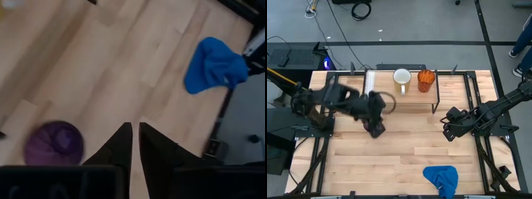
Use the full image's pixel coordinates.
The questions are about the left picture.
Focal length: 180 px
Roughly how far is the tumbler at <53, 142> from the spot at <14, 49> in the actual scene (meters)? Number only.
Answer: 0.220
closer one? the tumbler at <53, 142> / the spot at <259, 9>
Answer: tumbler at <53, 142>
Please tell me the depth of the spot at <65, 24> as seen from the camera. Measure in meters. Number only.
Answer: 0.446
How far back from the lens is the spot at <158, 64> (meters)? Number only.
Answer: 0.502
